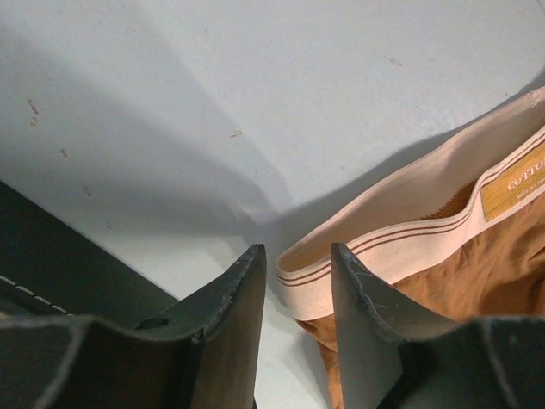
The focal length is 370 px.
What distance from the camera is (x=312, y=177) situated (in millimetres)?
160

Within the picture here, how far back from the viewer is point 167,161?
0.141 meters

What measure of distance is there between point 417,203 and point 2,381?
0.166 meters

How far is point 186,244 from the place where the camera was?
156 mm

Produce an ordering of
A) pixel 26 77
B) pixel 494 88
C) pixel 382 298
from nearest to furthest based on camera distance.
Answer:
pixel 382 298 → pixel 26 77 → pixel 494 88

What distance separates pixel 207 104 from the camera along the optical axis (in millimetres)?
138

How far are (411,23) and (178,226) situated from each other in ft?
0.411

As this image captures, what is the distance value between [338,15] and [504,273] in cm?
16.6

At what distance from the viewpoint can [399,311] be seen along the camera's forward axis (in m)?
0.079

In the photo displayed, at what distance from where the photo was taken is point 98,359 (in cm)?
3.4

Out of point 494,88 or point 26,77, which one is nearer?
point 26,77

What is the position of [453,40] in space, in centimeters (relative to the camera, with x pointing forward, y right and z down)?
(15.3, 7.8, -7.1)

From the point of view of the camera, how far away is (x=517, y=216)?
0.183 meters

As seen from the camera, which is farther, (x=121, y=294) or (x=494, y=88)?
(x=494, y=88)

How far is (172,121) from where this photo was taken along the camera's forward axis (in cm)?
13.7

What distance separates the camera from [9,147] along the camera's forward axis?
0.416 feet

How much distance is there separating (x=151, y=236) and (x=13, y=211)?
45 millimetres

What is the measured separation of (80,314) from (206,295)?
4.1 centimetres

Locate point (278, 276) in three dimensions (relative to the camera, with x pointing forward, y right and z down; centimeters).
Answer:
(16.2, 0.3, 3.2)

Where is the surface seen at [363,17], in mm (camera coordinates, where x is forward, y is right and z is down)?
(140, 36, -72)

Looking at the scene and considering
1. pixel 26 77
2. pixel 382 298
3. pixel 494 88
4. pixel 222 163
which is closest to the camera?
pixel 382 298

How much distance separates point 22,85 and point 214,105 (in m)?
0.060

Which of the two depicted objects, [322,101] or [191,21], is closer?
[191,21]
